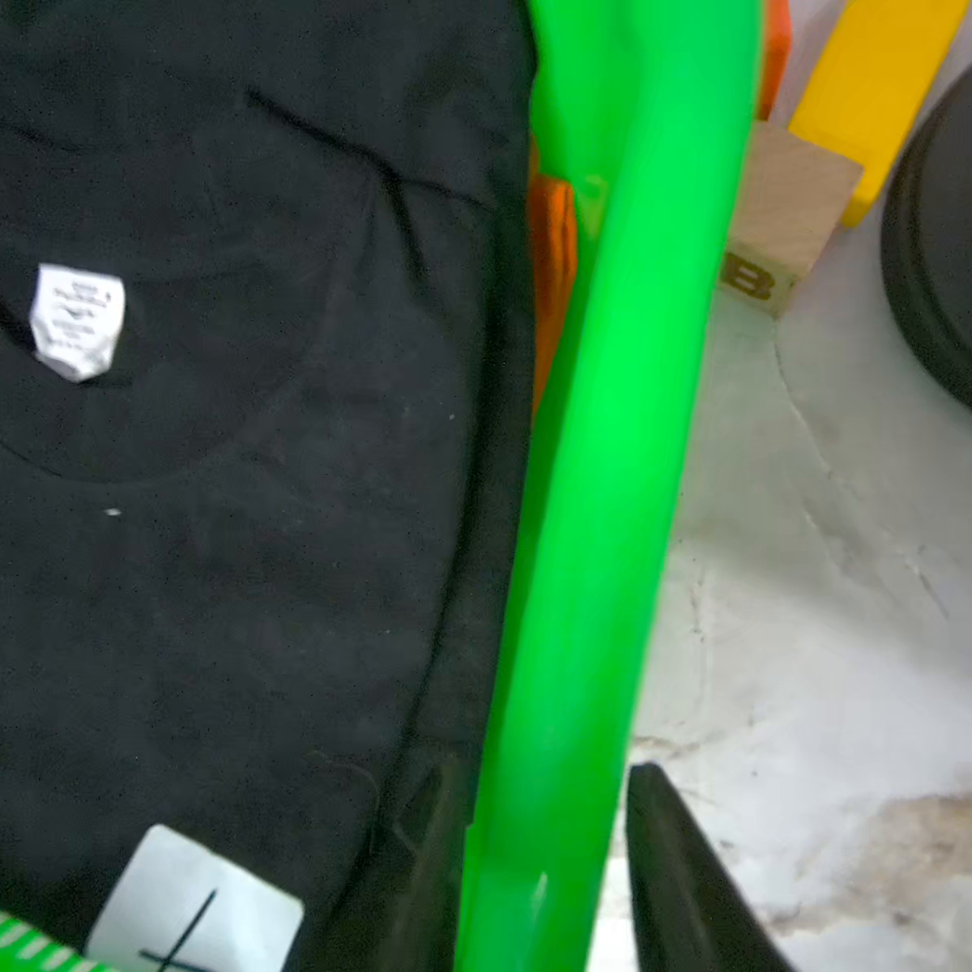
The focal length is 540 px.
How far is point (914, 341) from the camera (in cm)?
15.3
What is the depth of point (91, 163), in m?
0.162
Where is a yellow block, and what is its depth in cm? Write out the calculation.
Position in the image: (892, 38)
Opposite edges: (815, 69), (915, 116)
Span in the image = √((915 - 815)² + (116 - 69)²) = 110 px
Physical span ≈ 2.9 cm
Distance = focal length · physical span / span in the image = 540 · 2.9 / 110 = 14.2 cm
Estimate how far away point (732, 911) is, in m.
0.063
